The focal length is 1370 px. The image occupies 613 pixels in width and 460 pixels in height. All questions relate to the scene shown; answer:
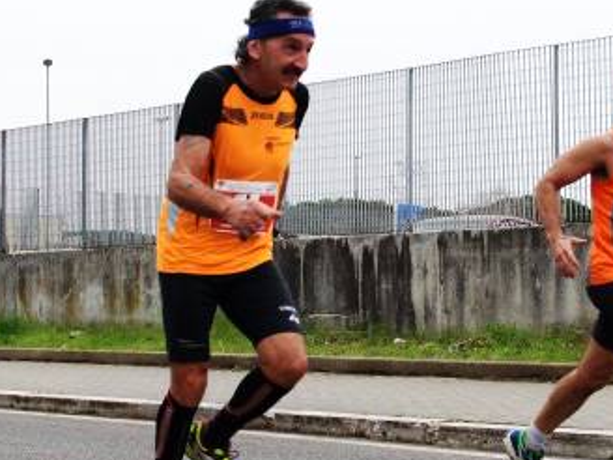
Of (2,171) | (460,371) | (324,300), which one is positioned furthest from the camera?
(2,171)

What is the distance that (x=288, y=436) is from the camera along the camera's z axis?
30.3 ft

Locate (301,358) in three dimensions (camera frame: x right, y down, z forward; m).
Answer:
(-0.02, 0.48, 5.14)

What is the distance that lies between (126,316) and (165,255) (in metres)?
13.4

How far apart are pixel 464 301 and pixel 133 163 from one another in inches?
244

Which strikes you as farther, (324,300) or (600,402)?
(324,300)

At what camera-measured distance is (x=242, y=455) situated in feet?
26.6

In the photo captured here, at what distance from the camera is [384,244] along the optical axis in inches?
609

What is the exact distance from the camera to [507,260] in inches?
558

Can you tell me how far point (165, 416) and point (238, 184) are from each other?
95cm

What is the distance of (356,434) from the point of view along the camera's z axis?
29.9 feet

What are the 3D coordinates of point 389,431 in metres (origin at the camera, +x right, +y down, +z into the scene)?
(0.54, 1.31, 8.92)

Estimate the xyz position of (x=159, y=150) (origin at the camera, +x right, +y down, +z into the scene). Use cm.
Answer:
(-197, -107, 1861)

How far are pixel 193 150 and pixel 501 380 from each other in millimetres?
7815

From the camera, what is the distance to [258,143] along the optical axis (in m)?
5.14

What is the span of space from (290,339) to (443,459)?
2980 mm

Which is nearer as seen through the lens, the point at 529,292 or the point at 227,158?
the point at 227,158

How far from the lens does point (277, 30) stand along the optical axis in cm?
498

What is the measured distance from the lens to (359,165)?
16202 mm

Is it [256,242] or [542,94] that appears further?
[542,94]

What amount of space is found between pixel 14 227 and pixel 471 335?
29.0 feet

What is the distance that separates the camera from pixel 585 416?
9128mm

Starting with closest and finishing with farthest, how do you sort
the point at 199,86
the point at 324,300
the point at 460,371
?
1. the point at 199,86
2. the point at 460,371
3. the point at 324,300
